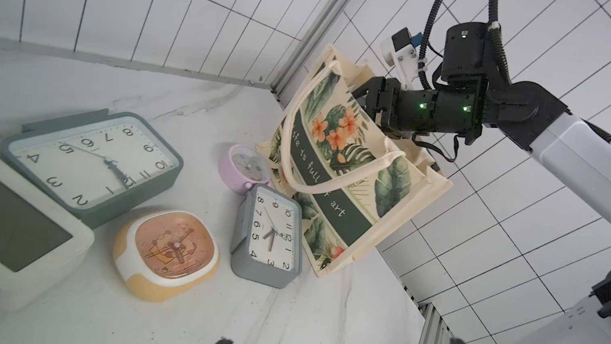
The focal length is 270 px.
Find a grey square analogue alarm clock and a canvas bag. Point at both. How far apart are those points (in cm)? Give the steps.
Grey square analogue alarm clock: at (267, 229), depth ≈ 42.5 cm
Canvas bag: at (359, 179), depth ≈ 38.8 cm
Offset in the image plane ≈ 15.6 cm
Depth offset = 42.5 - 38.8 = 3.7 cm
Total distance = √(offset in the image plane² + depth offset²) = √(15.6² + 3.7²) = 16.0 cm
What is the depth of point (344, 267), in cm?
56.9
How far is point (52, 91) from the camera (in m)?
0.345
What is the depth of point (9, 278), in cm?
20.6
